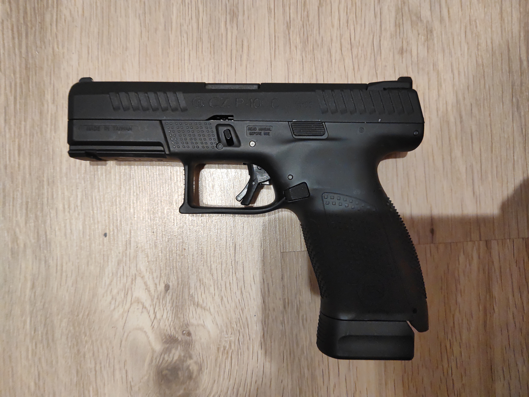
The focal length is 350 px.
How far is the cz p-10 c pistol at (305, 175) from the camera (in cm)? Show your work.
Edges: (68, 136), (423, 136)
True size ≈ 19.4 cm
Size in pixels = 423 − 68 = 355 px
Depth = focal length × true size / size in pixels = 350 × 19.4 / 355 = 19.1 cm
